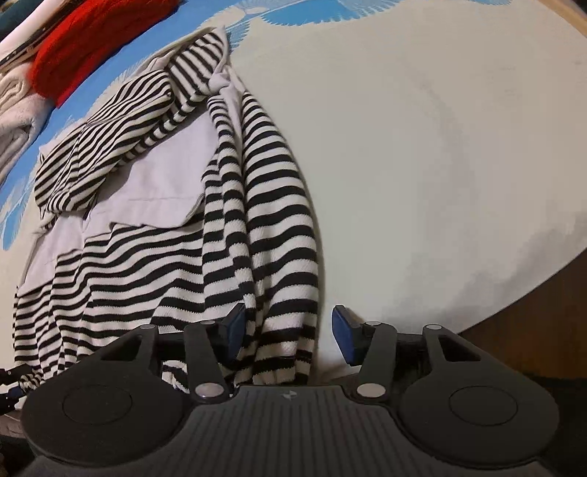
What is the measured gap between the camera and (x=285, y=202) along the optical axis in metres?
0.198

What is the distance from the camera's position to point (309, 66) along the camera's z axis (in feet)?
0.921

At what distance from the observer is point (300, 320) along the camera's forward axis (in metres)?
0.165

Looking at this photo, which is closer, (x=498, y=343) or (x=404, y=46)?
(x=498, y=343)

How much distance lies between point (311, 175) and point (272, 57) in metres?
0.215

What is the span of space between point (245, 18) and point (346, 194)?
1.504ft

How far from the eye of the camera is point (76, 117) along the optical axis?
0.491 metres

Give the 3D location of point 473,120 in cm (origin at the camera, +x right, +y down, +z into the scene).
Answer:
(17.6, -12.2, 20.5)

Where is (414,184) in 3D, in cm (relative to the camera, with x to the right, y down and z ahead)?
(9.8, -5.0, 20.3)

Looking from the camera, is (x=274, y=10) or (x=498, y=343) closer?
(x=498, y=343)

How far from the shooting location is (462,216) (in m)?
0.185

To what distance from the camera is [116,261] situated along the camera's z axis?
249mm

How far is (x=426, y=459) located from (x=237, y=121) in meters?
0.275

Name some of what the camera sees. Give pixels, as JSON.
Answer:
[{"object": "red cushion", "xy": [91, 33]}]

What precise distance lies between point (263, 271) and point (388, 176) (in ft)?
0.411

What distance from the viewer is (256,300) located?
174 millimetres

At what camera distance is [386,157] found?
21.6 centimetres

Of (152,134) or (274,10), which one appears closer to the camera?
(152,134)
